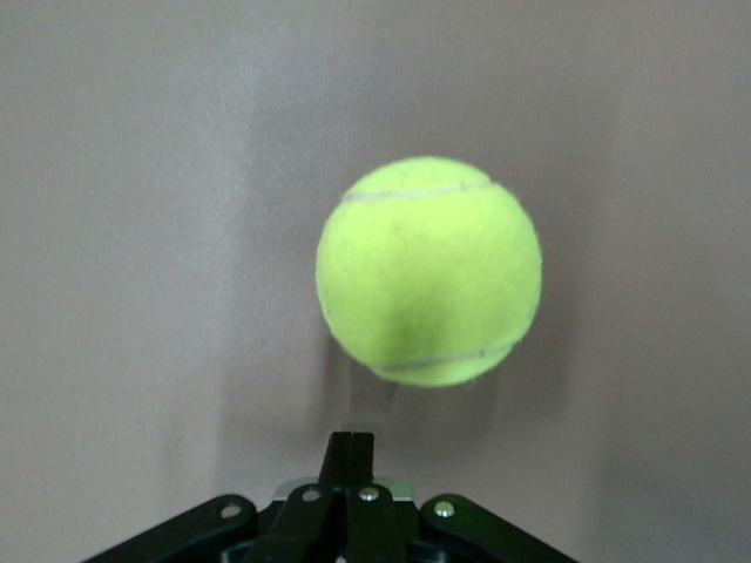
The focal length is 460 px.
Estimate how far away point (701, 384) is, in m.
0.166
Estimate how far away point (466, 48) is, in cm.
14.8
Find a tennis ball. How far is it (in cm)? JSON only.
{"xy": [428, 260], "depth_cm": 10.6}
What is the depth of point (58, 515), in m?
0.154
